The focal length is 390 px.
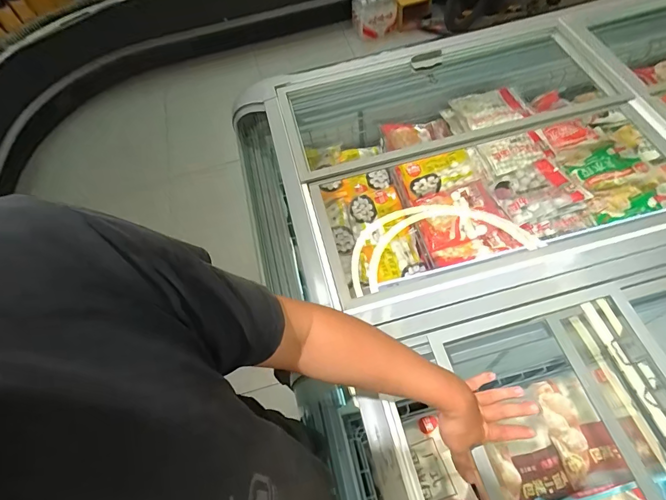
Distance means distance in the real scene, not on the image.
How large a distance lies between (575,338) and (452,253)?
35.3cm

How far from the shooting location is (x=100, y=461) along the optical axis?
0.194 metres

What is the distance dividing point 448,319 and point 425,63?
0.752 m

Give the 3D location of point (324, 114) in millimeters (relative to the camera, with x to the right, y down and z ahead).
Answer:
(-30, -468, 1356)

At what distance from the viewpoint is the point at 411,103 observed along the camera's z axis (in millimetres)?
1390

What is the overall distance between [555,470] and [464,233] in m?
0.596

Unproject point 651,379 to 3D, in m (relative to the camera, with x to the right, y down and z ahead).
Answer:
(0.854, 0.347, 1.050)

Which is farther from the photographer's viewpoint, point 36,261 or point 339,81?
point 339,81

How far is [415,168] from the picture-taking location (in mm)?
1211

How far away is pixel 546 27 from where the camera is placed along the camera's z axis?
1.099 m

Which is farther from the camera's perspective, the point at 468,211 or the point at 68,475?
the point at 468,211

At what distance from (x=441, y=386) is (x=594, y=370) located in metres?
0.702

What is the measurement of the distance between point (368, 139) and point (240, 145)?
1.641 ft

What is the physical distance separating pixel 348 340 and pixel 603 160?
1109 millimetres

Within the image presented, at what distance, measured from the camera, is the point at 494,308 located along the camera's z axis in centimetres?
66.1

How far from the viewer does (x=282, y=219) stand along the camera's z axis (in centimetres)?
150.8

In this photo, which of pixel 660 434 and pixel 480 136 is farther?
pixel 660 434

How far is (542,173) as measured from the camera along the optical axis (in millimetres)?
1109

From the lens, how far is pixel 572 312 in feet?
2.159

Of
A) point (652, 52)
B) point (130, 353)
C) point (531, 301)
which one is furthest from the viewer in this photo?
point (652, 52)

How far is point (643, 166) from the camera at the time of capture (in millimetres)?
1110

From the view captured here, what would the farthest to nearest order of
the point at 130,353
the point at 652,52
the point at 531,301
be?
the point at 652,52 > the point at 531,301 > the point at 130,353

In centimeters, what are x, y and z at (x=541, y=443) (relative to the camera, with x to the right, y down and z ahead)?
(47.3, 43.8, 88.8)
